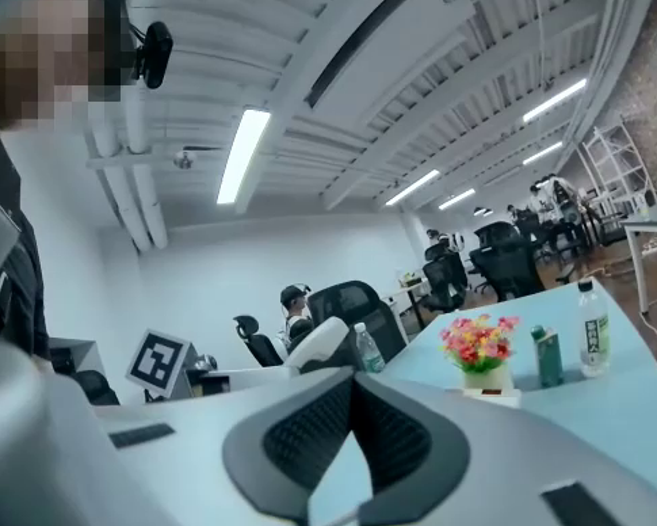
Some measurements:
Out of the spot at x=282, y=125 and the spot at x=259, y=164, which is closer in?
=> Looks like the spot at x=282, y=125.
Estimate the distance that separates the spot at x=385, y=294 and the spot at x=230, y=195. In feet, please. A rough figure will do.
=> I get 10 ft.
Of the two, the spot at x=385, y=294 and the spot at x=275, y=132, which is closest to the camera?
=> The spot at x=275, y=132 is nearer.
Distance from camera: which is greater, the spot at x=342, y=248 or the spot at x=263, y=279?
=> Farther: the spot at x=342, y=248
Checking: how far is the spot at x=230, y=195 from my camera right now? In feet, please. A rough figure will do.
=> Roughly 7 ft.
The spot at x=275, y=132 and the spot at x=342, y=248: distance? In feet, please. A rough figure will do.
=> It comes to 8 ft.
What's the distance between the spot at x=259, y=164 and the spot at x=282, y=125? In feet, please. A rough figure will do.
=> 2 ft
